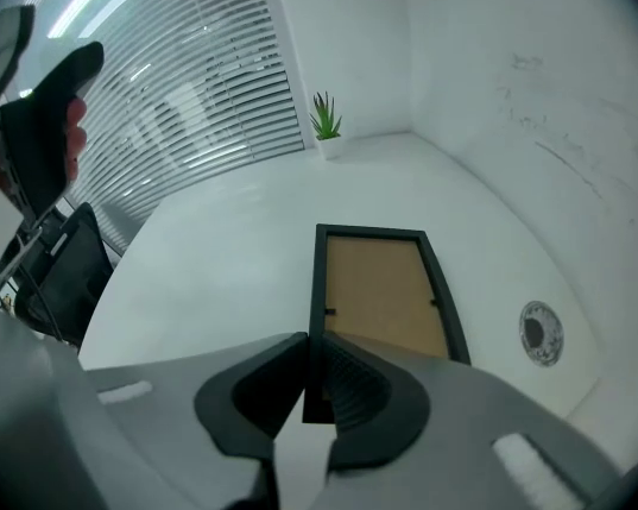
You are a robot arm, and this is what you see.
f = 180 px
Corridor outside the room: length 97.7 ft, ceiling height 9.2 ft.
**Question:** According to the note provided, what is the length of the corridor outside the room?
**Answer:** The corridor is 97.7 ft long.

**Question:** Estimate depth: the small green plant at column 326, row 118. In cm, please. Reply in plain English.
**Answer:** Close to 32.0 cm.

**Question:** How far off is the spot at column 171, row 233 from the small green plant at column 326, row 118 in cm? Reply in plain English.
**Answer:** Estimated: 42.5 cm.

**Question:** The spot at column 453, row 281 — depth in cm? Reply in plain English.
**Answer:** That's 17.7 cm.

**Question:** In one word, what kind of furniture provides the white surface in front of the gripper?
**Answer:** Table

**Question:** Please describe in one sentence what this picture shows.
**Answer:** A wide-angle view from a gripper shows its black jaws at a dark frame with a brown back on a white tabletop, with a small potted plant near the far edge and window blinds to the left.

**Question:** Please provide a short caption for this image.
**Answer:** Gripper reaching for a black frame

**Question:** Please report the distance between the lens and the spot at column 286, row 156. In cm, please. Reply in plain English.
**Answer:** The camera is 44.3 cm from the spot at column 286, row 156.

